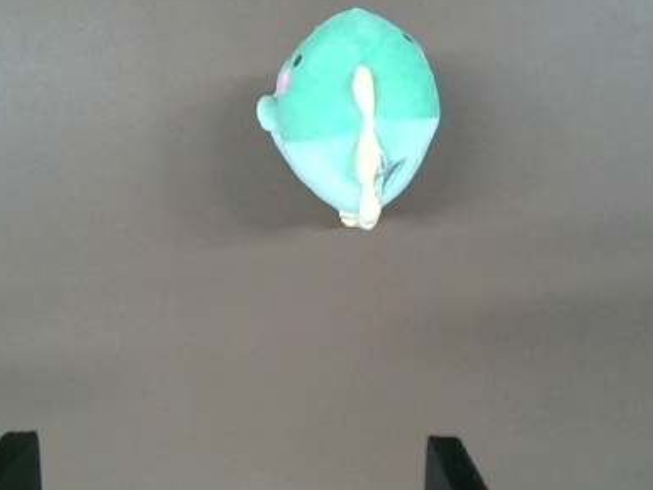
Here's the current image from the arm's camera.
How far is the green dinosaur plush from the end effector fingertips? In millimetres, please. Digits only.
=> 256
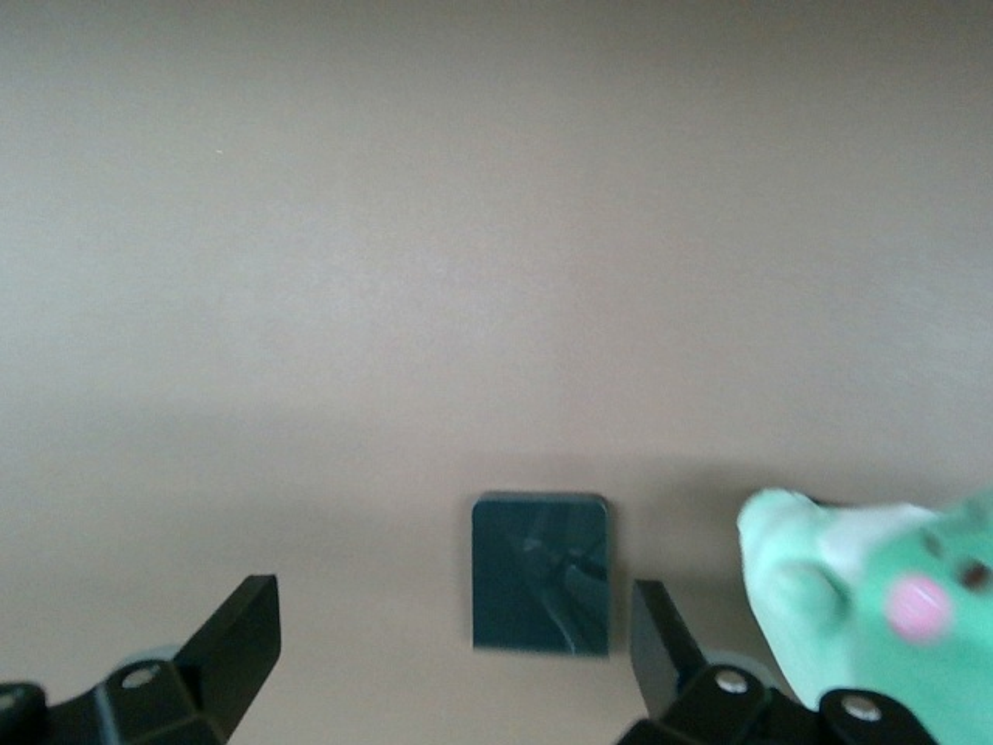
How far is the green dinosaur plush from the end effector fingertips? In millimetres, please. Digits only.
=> 121
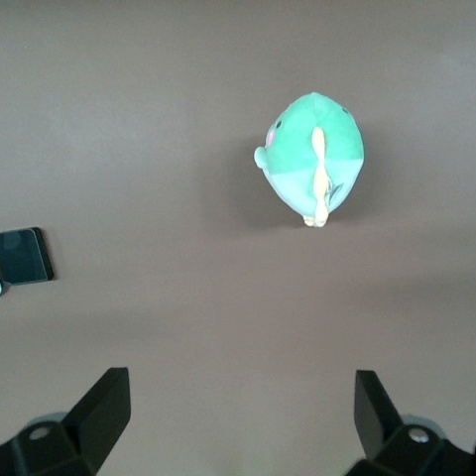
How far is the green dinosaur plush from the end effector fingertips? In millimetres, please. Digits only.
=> 258
